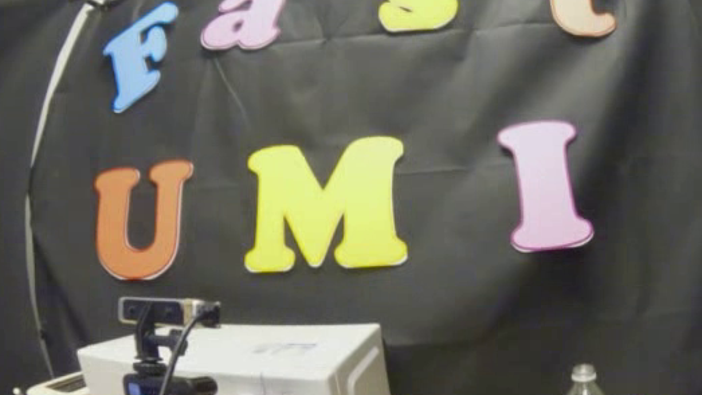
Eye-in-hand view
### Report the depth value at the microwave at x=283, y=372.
43.8 cm.

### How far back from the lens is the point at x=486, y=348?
74.9 cm.

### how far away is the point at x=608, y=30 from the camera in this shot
82.4 cm.

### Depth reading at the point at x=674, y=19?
76.8 cm.

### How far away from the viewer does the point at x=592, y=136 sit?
77.4 cm.

